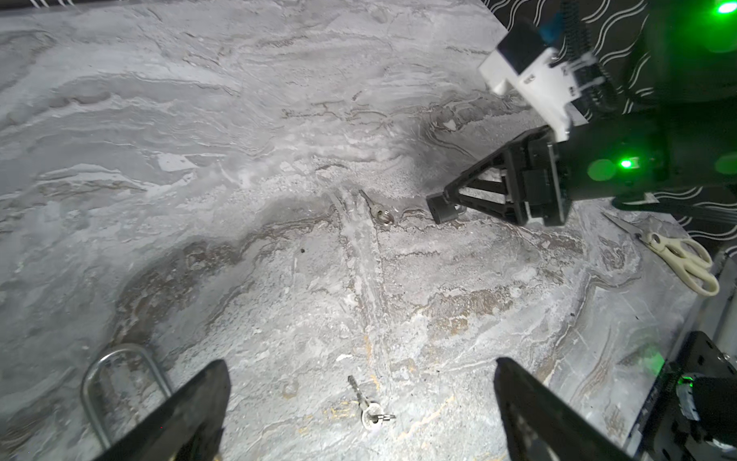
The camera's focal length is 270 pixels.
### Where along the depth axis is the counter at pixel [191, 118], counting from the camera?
29.5 cm from the camera.

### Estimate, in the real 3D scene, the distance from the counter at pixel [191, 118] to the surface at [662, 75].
That's roughly 39.5 cm.

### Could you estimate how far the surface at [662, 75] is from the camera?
The camera is 16.1 cm from the surface at [662, 75].

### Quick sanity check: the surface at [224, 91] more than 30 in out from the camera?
nope

